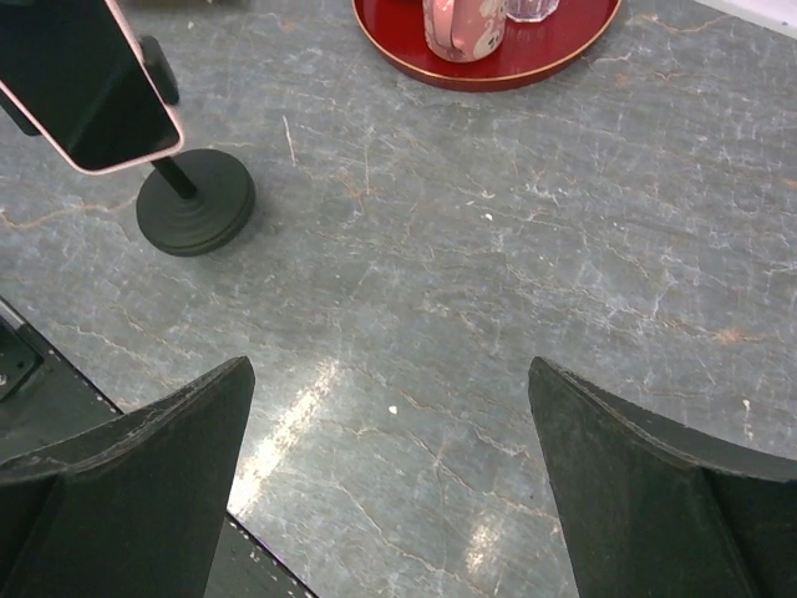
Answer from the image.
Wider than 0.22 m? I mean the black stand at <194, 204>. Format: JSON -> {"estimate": false}
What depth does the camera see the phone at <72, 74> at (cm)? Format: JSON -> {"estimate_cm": 26.7}
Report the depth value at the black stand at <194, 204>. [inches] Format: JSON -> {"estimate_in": 17.6}
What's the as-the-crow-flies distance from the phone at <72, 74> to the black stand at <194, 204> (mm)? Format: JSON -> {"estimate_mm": 184}
